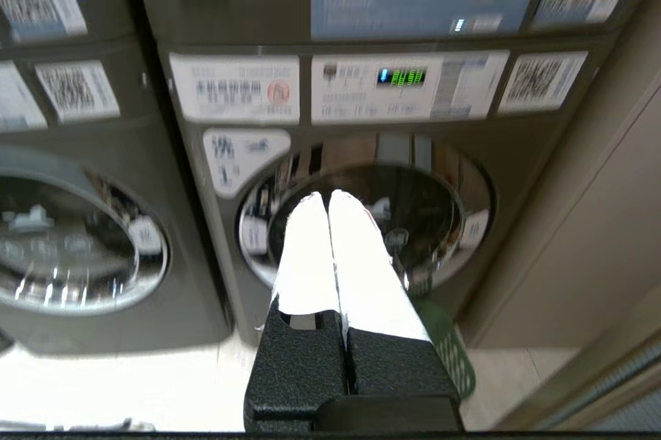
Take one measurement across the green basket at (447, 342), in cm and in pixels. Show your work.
Real span ≈ 23.8 cm
Opposite edges: (425, 298), (472, 392)
Span in the image = √((472 - 425)² + (392 - 298)²) = 105 px
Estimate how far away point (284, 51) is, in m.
0.543
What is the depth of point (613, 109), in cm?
63.0
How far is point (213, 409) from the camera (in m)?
1.166
